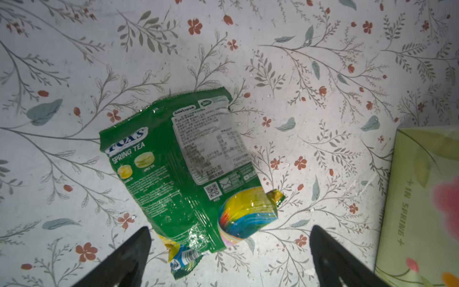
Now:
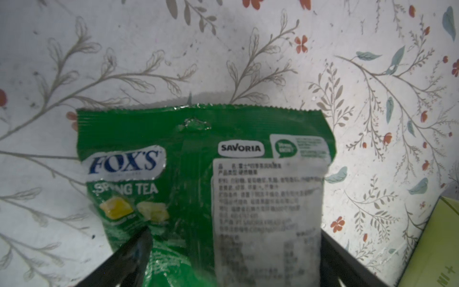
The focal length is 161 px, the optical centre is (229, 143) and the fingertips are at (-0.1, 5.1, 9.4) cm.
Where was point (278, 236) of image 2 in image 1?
[212, 134]
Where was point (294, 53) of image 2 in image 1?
[229, 51]
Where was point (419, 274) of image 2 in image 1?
[393, 198]
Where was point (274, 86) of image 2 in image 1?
[221, 73]
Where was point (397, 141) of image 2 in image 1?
[333, 91]
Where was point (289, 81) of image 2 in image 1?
[230, 69]
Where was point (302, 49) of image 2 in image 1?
[234, 48]
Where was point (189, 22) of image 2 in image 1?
[161, 51]
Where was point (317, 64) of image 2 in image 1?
[247, 54]
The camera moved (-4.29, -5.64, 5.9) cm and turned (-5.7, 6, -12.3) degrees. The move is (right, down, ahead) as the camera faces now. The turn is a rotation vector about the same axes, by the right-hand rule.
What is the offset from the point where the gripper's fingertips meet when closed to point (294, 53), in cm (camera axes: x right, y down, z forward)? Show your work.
Match in image 1: (229, 51)
Lens distortion: small
Without the rotation = (229, 51) rotated by (5.7, -6, 12.3) degrees = (234, 29)
Disparity in x = 234 - 294 = -60 px
Pixels from centre = 234 - 229 = 5 px
Depth = (focal length × move right - pixels from centre × move ahead) / disparity = (161 × (-4.29) - 5 × 5.9) / (-60) = (-690.69 - 29.5) / (-60) = -720.19 / (-60) = 12.0 cm
Right of the camera ≈ 4.8 cm
Down from the camera ≈ -6.3 cm
From the fingertips = (right, down, depth) - fingertips = (4.8, -6.3, 12.0) - (-0.1, 5.1, 9.4) = (4.9, -11.4, 2.6) cm
If I closed now, would that point be between the fingertips? no
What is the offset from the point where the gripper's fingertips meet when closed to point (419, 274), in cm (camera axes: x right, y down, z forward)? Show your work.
Match in image 1: (393, 198)
Lens distortion: small
Without the rotation = (393, 198) rotated by (5.7, -6, 12.3) degrees = (346, 204)
Disparity in x = 346 - 419 = -73 px
Pixels from centre = 346 - 229 = 117 px
Depth = (focal length × move right - pixels from centre × move ahead) / disparity = (161 × (-4.29) - 117 × 5.9) / (-73) = (-690.69 - 690.3) / (-73) = -1380.99 / (-73) = 18.9 cm
Right of the camera ≈ 22.4 cm
Down from the camera ≈ 14.4 cm
From the fingertips = (right, down, depth) - fingertips = (22.4, 14.4, 18.9) - (-0.1, 5.1, 9.4) = (22.5, 9.3, 9.5) cm
If I closed now, would that point be between the fingertips? no
